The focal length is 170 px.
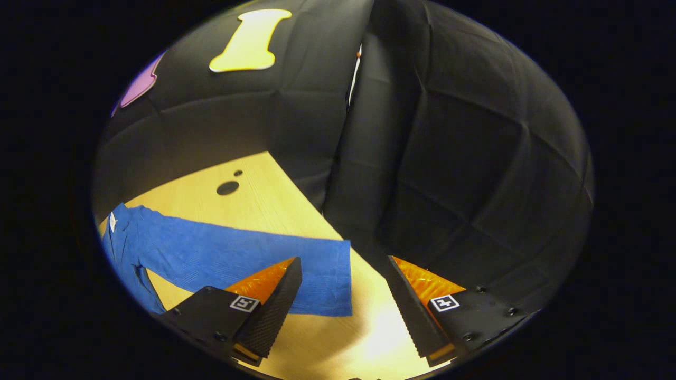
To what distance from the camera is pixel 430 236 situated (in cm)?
55.4

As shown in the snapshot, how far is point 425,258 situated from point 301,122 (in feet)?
2.50

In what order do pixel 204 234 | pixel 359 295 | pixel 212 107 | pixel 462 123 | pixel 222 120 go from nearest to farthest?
pixel 359 295, pixel 204 234, pixel 212 107, pixel 222 120, pixel 462 123

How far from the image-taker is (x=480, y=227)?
415 millimetres

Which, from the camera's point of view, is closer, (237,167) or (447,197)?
(237,167)

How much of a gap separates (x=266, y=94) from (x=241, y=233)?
0.40 m

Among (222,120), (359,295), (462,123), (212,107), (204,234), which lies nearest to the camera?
(359,295)

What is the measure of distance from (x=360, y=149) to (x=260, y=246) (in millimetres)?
489

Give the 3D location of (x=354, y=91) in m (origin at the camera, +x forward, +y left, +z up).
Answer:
(0.470, -0.053, 0.397)

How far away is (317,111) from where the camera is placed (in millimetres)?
479

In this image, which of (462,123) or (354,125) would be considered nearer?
(462,123)

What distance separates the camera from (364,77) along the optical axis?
1.398ft

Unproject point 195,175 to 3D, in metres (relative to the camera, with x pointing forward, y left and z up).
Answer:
(0.350, 0.417, 0.062)

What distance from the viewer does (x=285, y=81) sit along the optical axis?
13.51 inches

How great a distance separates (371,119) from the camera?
1.654 ft

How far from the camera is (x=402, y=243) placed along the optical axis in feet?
2.09

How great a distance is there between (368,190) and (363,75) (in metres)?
0.49

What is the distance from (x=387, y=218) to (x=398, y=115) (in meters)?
0.44

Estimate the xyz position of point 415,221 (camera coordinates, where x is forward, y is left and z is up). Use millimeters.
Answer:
(568, -284, -114)

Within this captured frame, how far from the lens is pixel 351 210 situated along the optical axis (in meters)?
0.73

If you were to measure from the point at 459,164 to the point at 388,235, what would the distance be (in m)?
0.42

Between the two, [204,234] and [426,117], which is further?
[426,117]

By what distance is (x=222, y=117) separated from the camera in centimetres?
31.6
